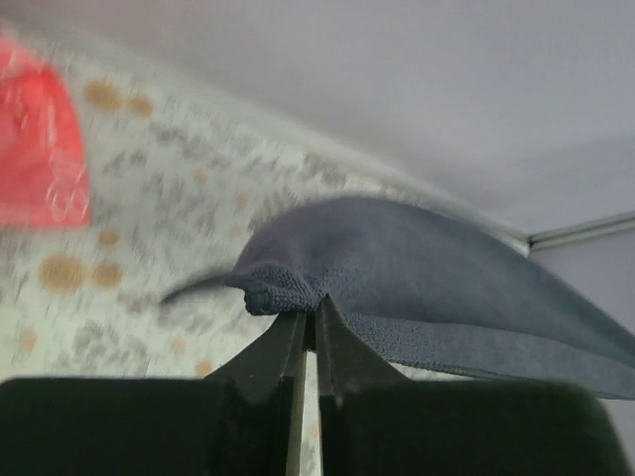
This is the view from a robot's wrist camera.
Which is more close to camera, the surface at [114, 105] or the surface at [475, 195]? -> the surface at [114, 105]
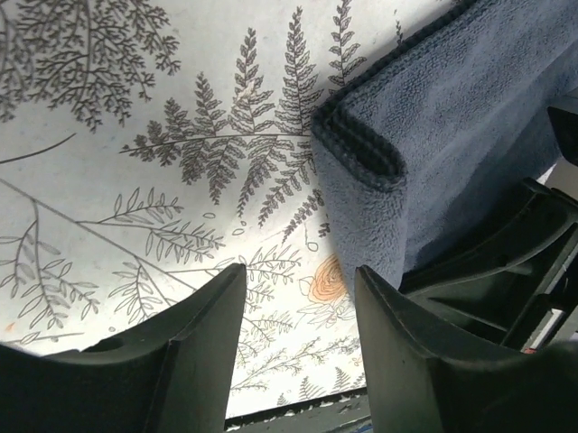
Which is more close to camera, the surface at [297, 91] or the surface at [6, 227]? -> the surface at [6, 227]
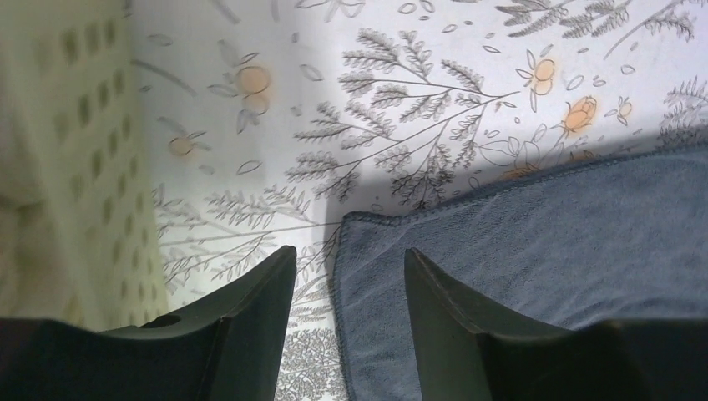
Which is more close to camera, the surface at [429, 281] or the surface at [58, 150]? -> the surface at [58, 150]
